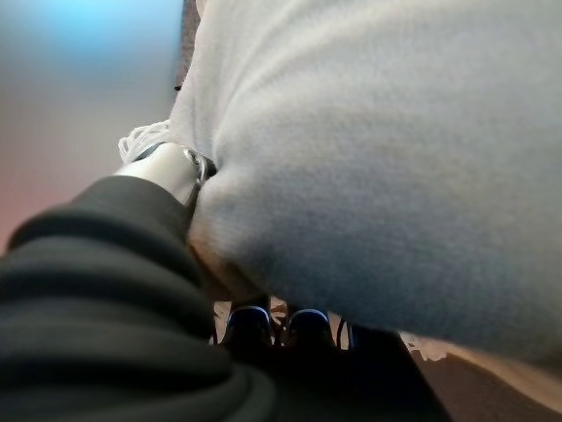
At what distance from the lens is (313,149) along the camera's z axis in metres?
0.06

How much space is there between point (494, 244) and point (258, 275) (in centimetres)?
5.0

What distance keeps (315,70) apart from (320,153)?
0.74 inches

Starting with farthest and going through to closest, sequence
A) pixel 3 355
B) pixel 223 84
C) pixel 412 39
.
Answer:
pixel 223 84
pixel 412 39
pixel 3 355

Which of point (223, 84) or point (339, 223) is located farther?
point (223, 84)

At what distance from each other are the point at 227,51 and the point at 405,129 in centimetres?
5.6

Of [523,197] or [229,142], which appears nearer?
[523,197]

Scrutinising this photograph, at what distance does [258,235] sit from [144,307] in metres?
0.03

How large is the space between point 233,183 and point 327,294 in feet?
0.12

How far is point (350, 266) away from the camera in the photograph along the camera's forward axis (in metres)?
0.06

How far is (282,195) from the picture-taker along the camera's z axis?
0.07 meters

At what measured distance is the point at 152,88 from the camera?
0.55 meters

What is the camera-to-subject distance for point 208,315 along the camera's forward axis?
0.06 metres

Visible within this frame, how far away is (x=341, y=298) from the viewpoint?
2.66 inches

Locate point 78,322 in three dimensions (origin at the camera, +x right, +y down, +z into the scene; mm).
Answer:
(-33, 18, 44)

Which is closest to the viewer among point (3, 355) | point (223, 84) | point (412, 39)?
point (3, 355)

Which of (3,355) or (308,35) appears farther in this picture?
(308,35)

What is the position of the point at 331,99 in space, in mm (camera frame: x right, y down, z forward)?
(10, -23, 61)

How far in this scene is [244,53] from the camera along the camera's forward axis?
0.256 ft

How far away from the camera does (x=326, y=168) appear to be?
6.1 cm

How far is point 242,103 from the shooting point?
0.07 meters

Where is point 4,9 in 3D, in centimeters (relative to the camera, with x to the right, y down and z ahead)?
(-45.3, -33.2, 43.6)
